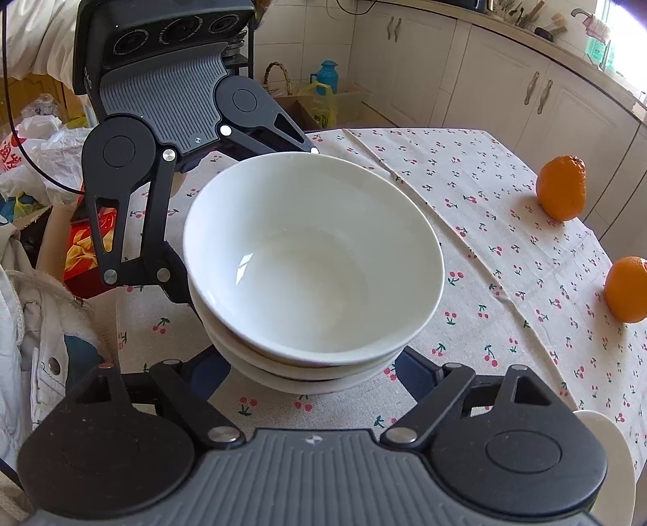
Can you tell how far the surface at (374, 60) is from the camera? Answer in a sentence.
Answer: In this image, the depth of the surface at (374, 60) is roughly 1347 millimetres.
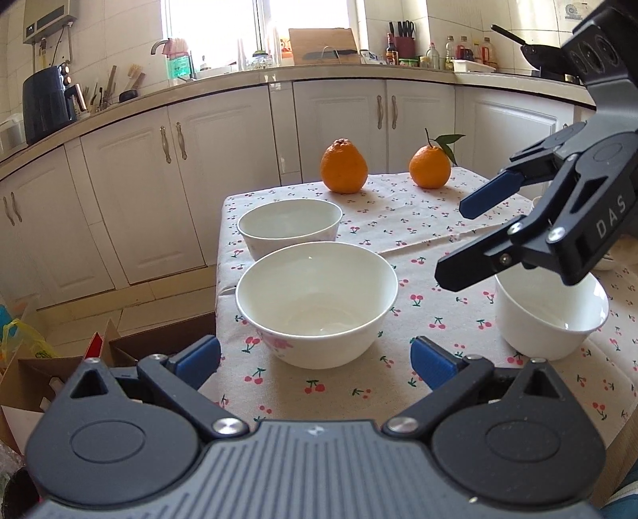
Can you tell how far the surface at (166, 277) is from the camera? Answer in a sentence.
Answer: In this image, the depth of the surface at (166, 277) is roughly 1166 millimetres.
